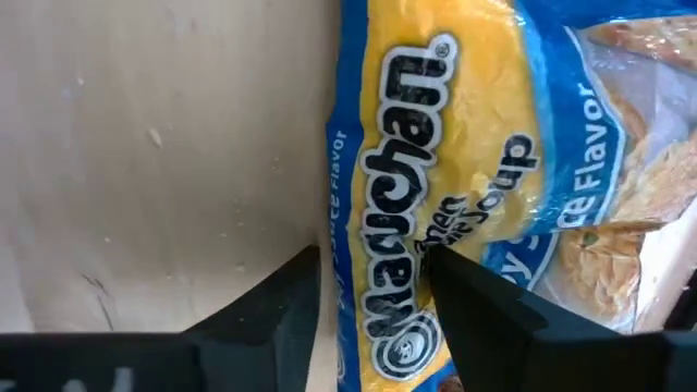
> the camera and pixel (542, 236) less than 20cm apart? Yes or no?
Yes
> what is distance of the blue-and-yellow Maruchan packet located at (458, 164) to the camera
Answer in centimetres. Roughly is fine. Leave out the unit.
8
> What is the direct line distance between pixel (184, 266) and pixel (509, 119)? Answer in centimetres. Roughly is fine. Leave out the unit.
9
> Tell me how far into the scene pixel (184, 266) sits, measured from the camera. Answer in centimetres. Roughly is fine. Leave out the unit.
9
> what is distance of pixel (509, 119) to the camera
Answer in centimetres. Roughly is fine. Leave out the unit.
8
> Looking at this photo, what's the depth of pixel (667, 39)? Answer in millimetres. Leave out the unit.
91
